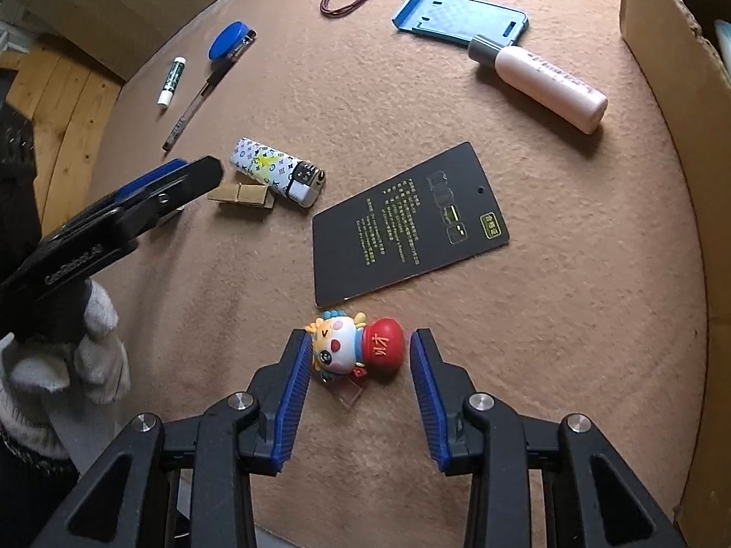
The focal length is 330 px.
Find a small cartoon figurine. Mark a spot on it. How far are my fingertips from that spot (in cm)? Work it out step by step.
Where the fingertips would meet: at (362, 344), depth ≈ 12.9 cm
Small cartoon figurine: at (347, 344), depth ≈ 14.0 cm
Ahead = object depth − fingertip depth = 14.0 − 12.9 = 1.1 cm
Right of the fingertips ≈ -0.6 cm
Down from the fingertips ≈ 0.3 cm
Distance = √(ahead² + right² + down²) = √(1.1² + (-0.6)² + 0.3²) = 1.3 cm
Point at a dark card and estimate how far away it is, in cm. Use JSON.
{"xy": [434, 216], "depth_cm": 14.6}
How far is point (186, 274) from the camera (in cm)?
23.5
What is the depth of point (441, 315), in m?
0.138
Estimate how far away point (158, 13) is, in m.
0.348
